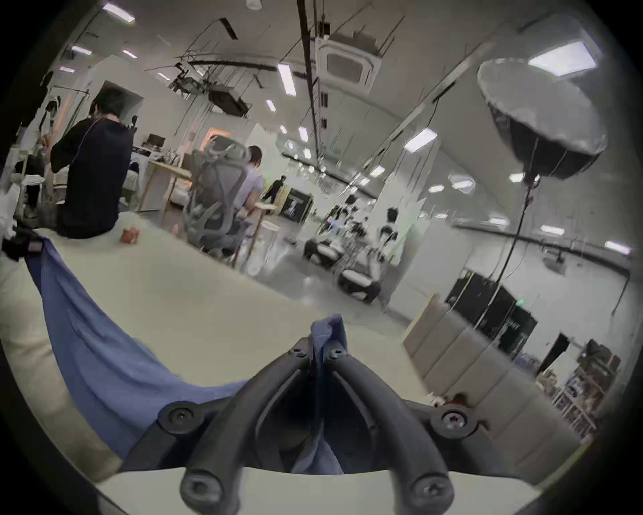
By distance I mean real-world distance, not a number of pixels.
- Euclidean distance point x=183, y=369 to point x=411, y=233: 307.2 cm
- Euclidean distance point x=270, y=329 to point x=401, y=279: 264.4 cm
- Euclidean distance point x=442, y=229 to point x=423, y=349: 262.5 cm
